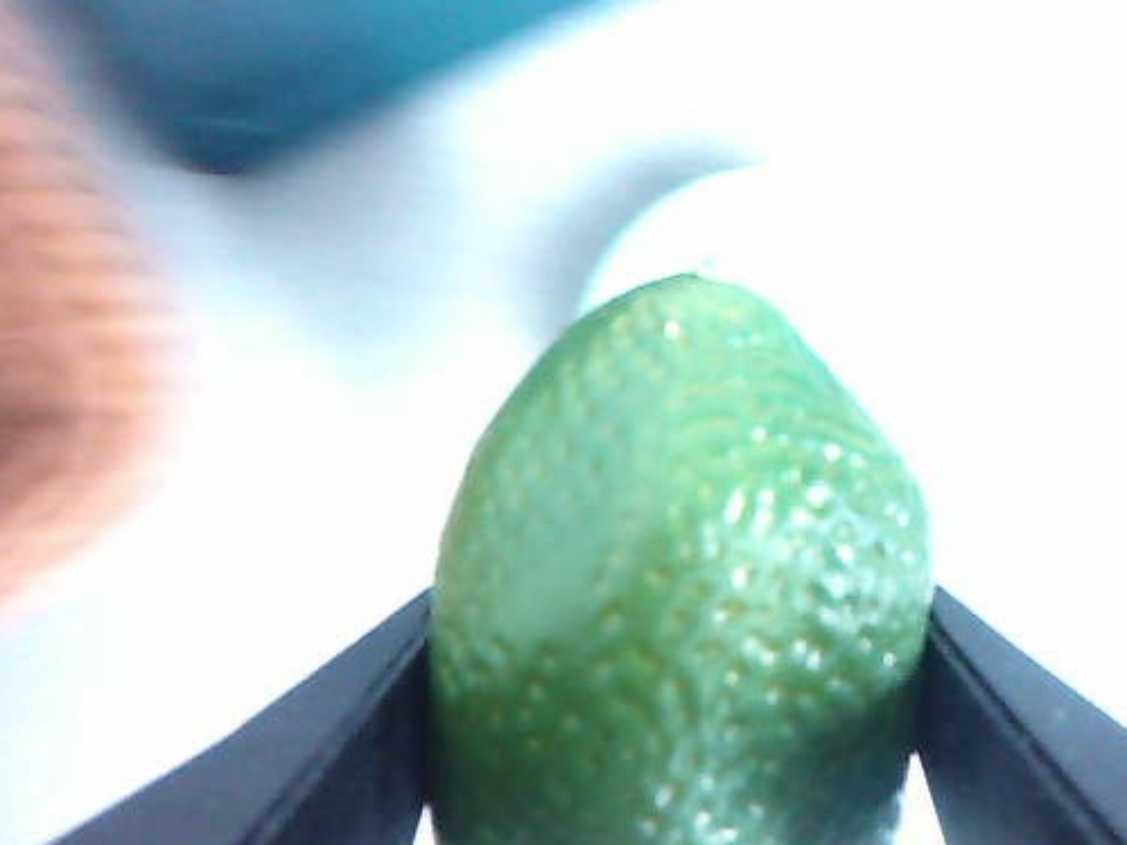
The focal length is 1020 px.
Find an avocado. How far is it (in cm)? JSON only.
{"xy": [685, 611], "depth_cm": 8.5}
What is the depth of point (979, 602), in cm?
35.4
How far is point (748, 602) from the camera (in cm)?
8.6
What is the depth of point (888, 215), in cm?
35.4
